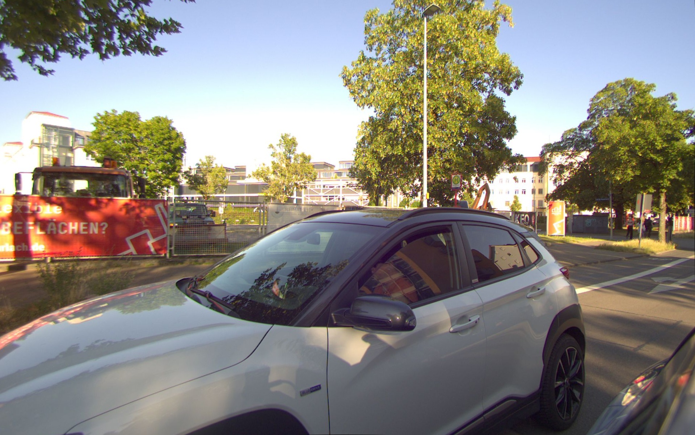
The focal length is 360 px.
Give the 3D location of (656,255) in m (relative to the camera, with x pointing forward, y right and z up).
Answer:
(16.65, 14.51, -1.85)

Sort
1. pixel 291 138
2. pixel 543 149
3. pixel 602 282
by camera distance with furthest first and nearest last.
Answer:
pixel 543 149
pixel 291 138
pixel 602 282

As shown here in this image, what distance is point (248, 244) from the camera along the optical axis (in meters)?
2.74

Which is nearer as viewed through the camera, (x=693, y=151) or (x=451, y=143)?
(x=451, y=143)

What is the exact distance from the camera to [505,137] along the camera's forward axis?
1691cm

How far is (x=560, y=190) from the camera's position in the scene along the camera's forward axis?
130 feet

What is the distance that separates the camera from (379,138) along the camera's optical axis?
17095 millimetres

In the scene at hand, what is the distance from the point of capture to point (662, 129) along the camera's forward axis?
763 inches

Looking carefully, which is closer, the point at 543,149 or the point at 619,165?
the point at 619,165

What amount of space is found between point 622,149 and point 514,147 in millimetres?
8650

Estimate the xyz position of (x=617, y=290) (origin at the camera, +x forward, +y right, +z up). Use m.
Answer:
(7.90, 6.04, -1.62)

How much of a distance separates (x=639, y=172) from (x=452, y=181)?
15.8 meters

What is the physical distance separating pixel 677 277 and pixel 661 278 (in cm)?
62

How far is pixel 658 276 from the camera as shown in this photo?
32.7 feet

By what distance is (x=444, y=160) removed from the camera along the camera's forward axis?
18498mm

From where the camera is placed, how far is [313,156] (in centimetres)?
3257

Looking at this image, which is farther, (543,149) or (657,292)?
(543,149)

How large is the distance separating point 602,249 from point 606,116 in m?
8.41

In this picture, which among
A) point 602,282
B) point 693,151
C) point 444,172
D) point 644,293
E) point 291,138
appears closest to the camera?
point 644,293

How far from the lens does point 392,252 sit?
12.3 ft

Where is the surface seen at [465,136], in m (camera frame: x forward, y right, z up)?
(15.59, 5.33, 3.20)

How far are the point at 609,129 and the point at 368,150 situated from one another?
1452 centimetres

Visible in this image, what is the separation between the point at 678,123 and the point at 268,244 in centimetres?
2473
